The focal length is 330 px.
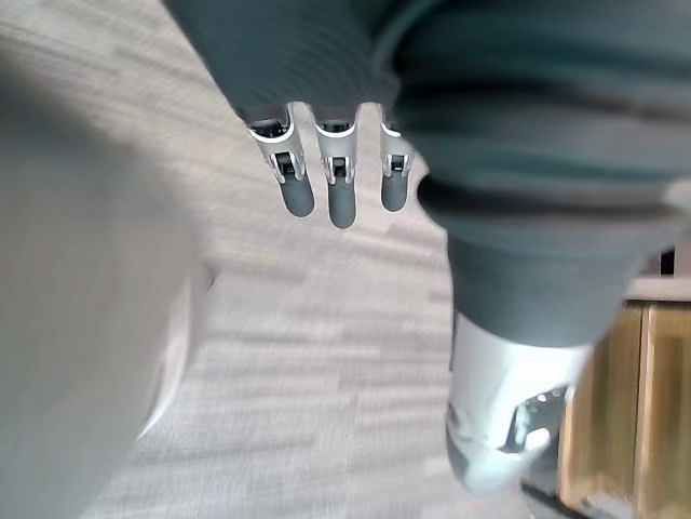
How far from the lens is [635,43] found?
0.113 ft

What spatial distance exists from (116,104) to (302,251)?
0.33 metres

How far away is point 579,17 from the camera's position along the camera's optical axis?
0.122 ft

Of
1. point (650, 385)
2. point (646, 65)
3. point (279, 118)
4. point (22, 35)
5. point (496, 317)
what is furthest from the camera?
point (650, 385)

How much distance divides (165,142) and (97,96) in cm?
9.0

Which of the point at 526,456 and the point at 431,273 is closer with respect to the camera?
the point at 526,456

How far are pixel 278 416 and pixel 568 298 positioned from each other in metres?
0.58

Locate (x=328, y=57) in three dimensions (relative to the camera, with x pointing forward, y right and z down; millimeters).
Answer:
(61, -5, -39)

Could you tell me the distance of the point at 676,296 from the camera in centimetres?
77.8

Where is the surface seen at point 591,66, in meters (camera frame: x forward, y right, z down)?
(0.036, 0.026, -0.023)

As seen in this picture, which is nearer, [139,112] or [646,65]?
[646,65]

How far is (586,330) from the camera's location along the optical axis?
0.06 meters

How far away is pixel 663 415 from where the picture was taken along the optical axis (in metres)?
0.69

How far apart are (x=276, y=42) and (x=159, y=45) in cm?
56.3

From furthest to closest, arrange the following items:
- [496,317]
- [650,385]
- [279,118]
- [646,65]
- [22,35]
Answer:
1. [650,385]
2. [22,35]
3. [279,118]
4. [496,317]
5. [646,65]

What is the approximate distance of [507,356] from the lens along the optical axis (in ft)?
0.20

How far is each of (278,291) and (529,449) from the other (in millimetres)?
518

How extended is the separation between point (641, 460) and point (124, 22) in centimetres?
119.2

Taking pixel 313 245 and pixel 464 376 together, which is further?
pixel 313 245

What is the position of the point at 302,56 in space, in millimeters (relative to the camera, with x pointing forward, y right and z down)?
(63, -10, -41)

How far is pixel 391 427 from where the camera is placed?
67.8cm

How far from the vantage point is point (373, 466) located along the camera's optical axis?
0.65 metres

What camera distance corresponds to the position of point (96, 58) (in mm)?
428
